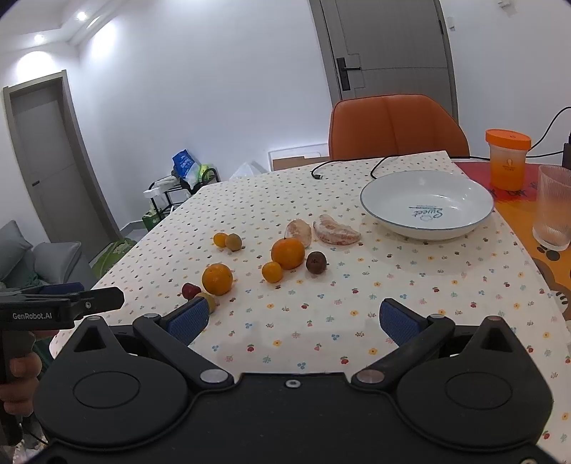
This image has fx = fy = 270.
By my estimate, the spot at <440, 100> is 148 cm from the camera.
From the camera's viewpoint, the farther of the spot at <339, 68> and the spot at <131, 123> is the spot at <131, 123>.
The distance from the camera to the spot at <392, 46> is 136 cm.
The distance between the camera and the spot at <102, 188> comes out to 233 cm.
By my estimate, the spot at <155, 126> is 200 cm from the camera.
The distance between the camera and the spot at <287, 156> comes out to 192 cm.
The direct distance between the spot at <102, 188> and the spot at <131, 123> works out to 85 cm.
